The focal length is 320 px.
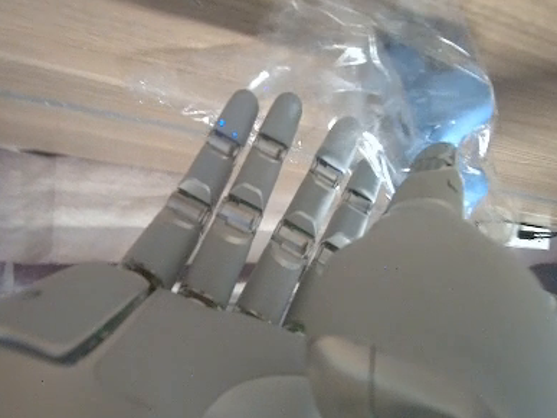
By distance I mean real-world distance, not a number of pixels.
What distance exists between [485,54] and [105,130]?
0.357 m

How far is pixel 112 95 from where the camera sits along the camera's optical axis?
0.263 meters

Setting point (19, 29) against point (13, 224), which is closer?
point (19, 29)

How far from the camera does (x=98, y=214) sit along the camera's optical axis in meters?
0.529

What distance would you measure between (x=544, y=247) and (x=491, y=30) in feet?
2.805

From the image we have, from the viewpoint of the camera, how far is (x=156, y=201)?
1.838 feet

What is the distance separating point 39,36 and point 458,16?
21.9 cm

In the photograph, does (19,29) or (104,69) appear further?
(104,69)

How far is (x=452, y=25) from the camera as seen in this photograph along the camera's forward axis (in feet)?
0.454

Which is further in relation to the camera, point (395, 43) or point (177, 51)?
point (177, 51)

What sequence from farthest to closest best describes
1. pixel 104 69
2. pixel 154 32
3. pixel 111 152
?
pixel 111 152
pixel 104 69
pixel 154 32

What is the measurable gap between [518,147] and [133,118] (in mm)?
348

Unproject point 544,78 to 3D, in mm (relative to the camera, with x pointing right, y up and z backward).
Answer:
(142, 64, -181)

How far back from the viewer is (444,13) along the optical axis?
0.440ft

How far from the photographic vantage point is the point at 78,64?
0.218m

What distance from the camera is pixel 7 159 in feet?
1.650

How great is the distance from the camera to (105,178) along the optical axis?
539 millimetres

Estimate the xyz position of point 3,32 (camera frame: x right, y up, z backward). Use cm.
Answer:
(-16.0, 9.4, -18.9)

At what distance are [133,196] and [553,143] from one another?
550 mm

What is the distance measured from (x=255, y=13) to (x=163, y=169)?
43.4 centimetres

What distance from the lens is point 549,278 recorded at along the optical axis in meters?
0.844

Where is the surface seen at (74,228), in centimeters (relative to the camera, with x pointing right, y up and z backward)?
(-33.7, -3.1, -51.6)

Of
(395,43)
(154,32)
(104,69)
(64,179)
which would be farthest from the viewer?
(64,179)
